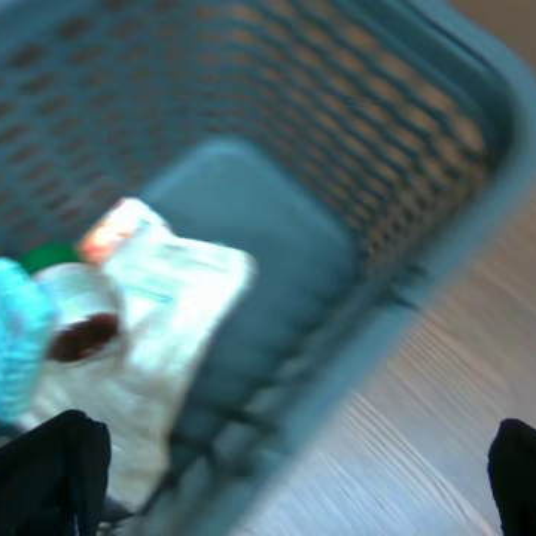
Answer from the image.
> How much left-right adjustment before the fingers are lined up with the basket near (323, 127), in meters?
Right: 0.026 m
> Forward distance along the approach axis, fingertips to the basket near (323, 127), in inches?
~14.4 in
